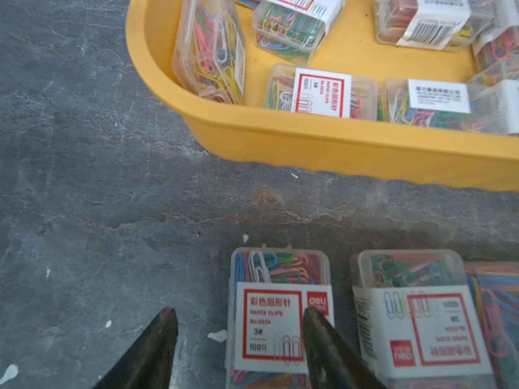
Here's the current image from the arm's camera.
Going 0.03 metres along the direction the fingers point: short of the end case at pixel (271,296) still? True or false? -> false
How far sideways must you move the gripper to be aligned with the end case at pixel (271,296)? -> 0.015 metres right to line up with the end case at pixel (271,296).
